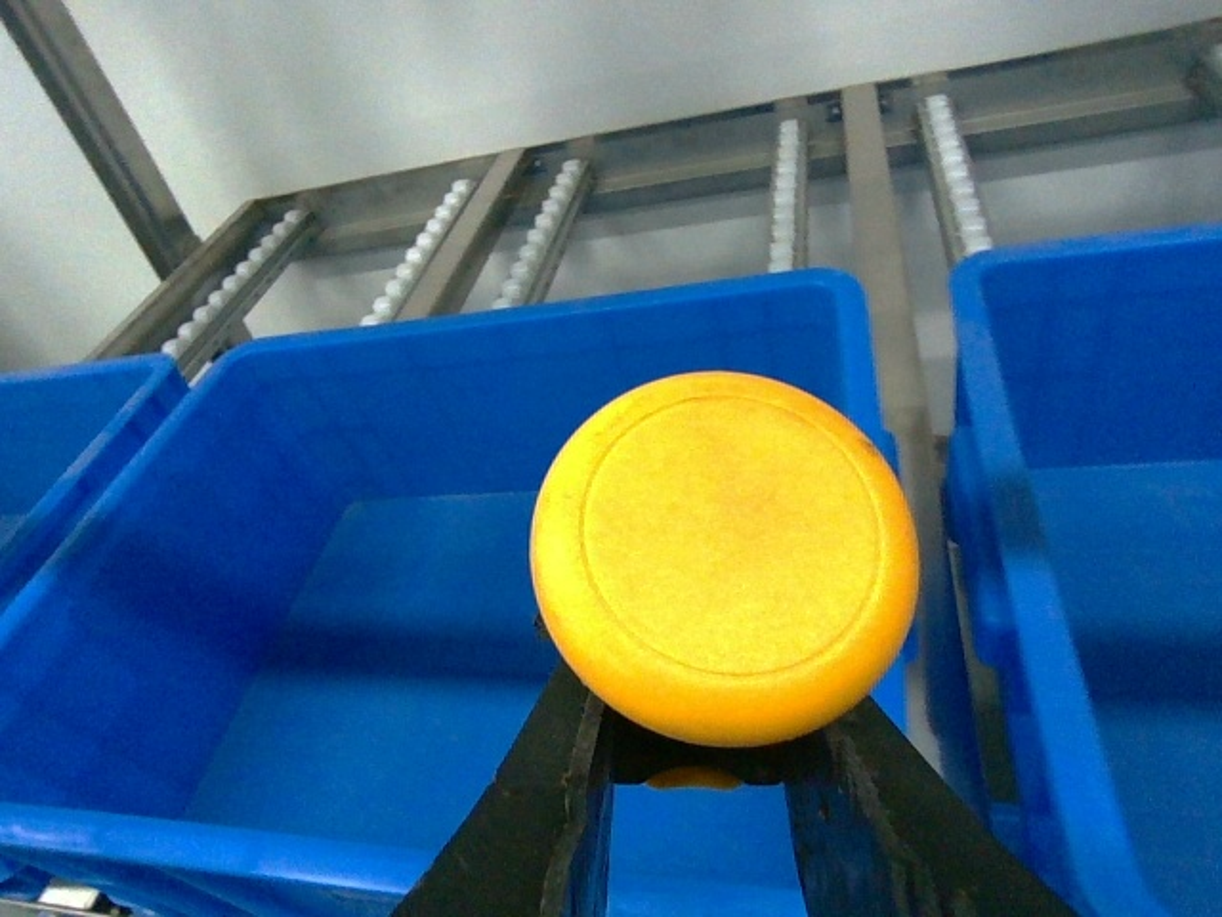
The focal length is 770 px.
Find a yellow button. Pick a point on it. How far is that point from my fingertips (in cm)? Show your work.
Where the fingertips would meet: pixel (693, 651), depth ~ 10.1 cm
Yellow button: pixel (722, 539), depth ~ 6.9 cm
Forward = object depth - fingertip depth = 6.9 - 10.1 = -3.2 cm
Right of the fingertips ~ 0.0 cm
Down from the fingertips ~ -1.7 cm
Straight-line distance = sqrt(forward**2 + right**2 + down**2) = sqrt((-3.2)**2 + 0.0**2 + (-1.7)**2) = 3.6 cm
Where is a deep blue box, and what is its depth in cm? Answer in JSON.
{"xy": [1083, 482], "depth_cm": 46.5}
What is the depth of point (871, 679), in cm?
6.8
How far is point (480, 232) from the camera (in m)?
0.906
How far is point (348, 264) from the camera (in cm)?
118.2
